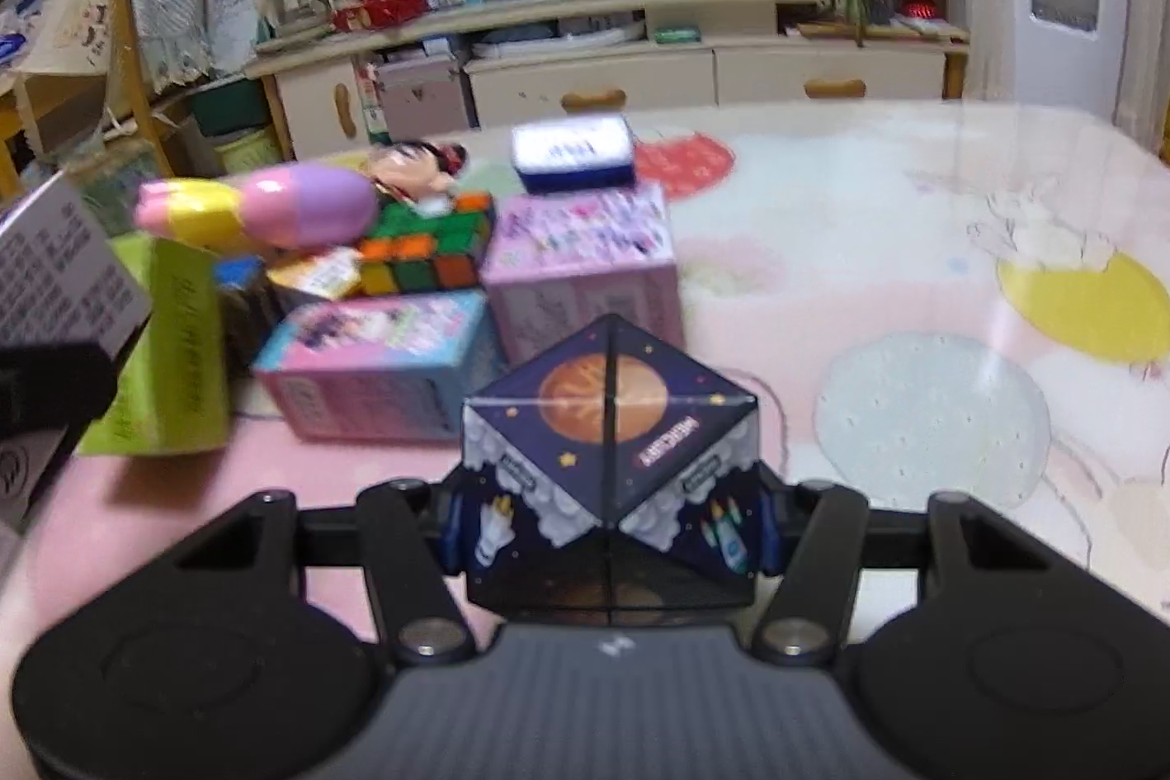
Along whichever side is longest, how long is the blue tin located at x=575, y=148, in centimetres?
Looks like 4.8 centimetres.
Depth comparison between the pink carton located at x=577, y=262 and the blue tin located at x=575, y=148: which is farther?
The blue tin is the farther one.
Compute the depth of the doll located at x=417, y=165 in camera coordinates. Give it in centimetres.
It's roughly 31.0 centimetres from the lens.
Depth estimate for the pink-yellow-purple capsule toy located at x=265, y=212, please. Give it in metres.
Roughly 0.239 metres from the viewpoint.
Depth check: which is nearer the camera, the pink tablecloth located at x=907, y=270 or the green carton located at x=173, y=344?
It's the green carton.
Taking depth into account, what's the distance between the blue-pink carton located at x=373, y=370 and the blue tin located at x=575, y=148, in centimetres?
About 11.6 centimetres, straight-line.
